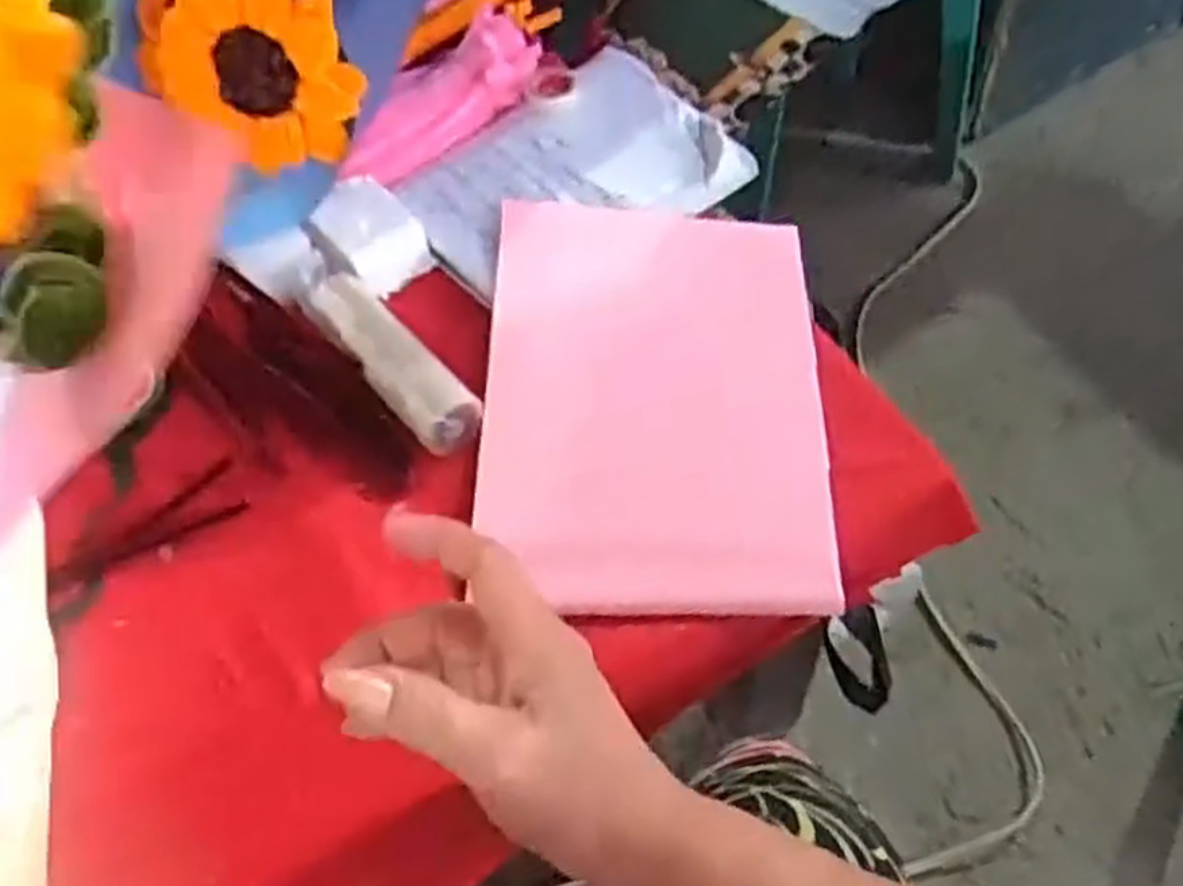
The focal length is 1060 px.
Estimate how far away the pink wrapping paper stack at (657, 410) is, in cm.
57.1
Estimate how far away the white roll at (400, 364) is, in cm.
58.0
